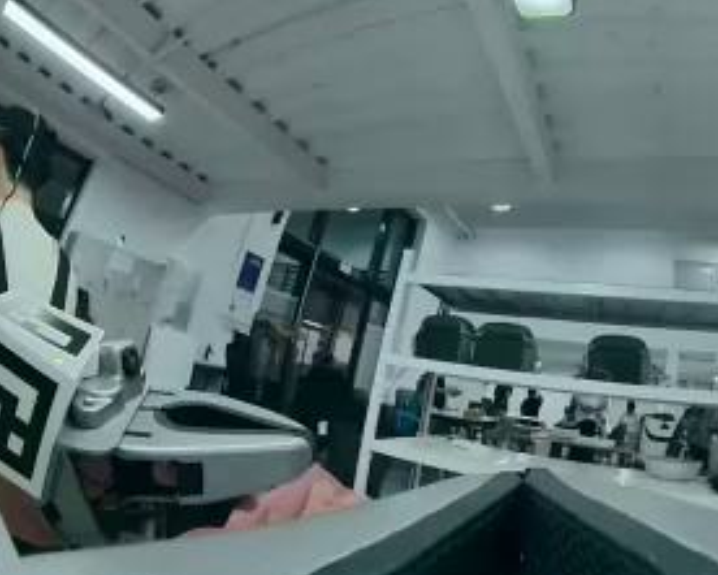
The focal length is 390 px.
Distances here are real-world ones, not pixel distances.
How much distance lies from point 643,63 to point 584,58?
0.966 ft

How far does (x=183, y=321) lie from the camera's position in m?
4.648

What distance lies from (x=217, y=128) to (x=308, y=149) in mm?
840

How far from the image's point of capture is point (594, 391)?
1.372 meters

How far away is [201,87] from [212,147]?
125.2cm

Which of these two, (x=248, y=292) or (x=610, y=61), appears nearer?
(x=610, y=61)

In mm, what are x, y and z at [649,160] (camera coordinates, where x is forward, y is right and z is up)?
(1940, 1748, 838)

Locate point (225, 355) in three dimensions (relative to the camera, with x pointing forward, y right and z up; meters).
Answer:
(4.835, -1.573, -0.766)

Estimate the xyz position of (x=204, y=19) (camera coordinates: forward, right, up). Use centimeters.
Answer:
(214.1, -99.5, 148.6)

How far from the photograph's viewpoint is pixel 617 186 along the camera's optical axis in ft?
6.725

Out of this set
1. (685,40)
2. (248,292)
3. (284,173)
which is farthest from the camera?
(248,292)

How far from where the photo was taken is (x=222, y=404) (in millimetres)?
253

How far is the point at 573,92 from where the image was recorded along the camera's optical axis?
1.725m

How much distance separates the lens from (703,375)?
4.724m

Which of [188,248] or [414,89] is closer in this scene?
[414,89]

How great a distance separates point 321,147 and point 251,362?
10.417ft

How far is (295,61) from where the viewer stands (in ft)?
7.546

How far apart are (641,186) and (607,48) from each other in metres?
0.983

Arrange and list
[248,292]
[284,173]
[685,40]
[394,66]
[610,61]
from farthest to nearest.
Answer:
[248,292] > [284,173] > [394,66] > [610,61] > [685,40]

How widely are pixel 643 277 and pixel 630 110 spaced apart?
17.148 ft

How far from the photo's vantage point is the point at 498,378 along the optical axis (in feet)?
5.378

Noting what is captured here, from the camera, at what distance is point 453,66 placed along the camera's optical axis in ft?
6.257
